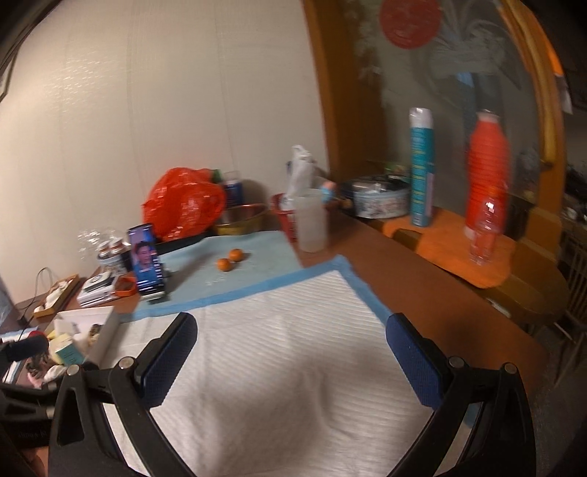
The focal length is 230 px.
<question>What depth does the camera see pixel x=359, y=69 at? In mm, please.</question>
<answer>685 millimetres, roughly.</answer>
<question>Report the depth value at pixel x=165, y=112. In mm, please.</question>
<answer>Somewhere near 657 millimetres.</answer>
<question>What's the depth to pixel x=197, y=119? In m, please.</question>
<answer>0.713 metres or so.</answer>
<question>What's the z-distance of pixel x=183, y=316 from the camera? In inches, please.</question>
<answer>Around 3.8 inches.</answer>
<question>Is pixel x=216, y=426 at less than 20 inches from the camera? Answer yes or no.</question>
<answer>yes</answer>
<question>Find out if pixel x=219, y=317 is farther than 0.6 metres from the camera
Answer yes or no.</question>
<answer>no</answer>
